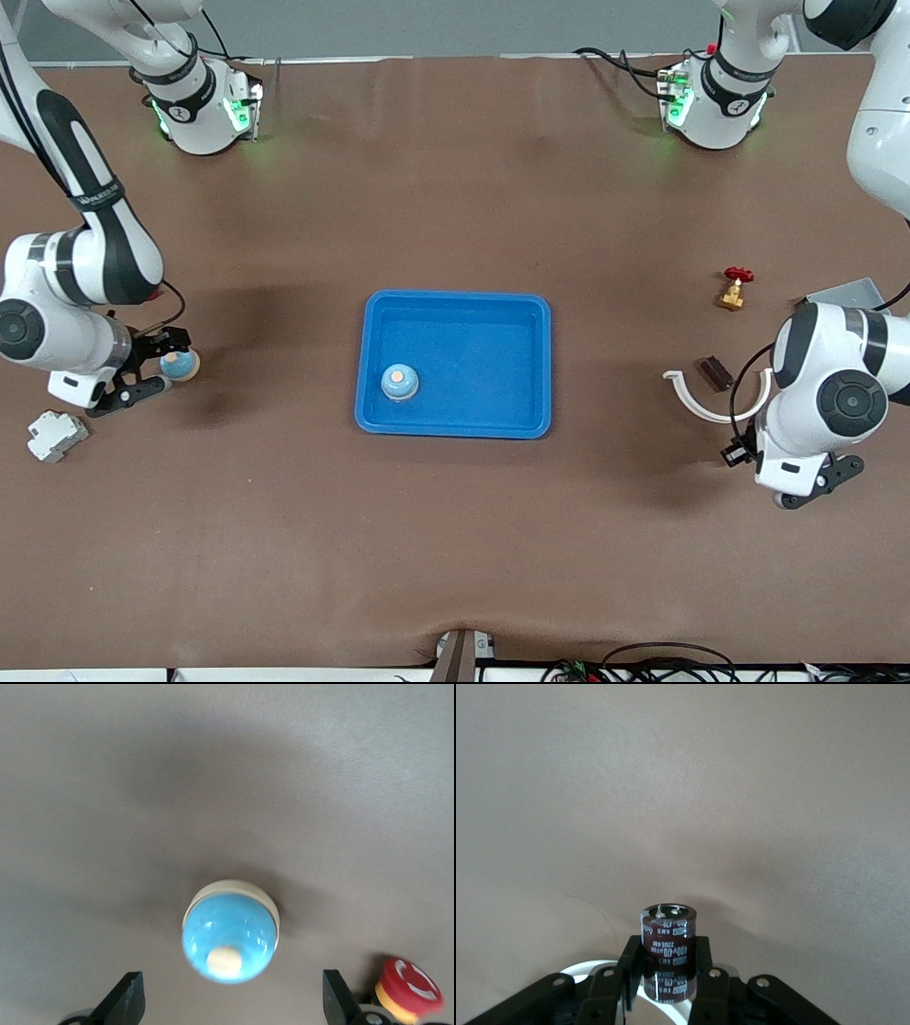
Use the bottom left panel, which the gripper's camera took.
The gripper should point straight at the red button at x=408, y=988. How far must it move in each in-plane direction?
Right by 10.5 centimeters; down by 1.7 centimeters.
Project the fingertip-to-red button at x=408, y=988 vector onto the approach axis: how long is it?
1.6 centimeters.
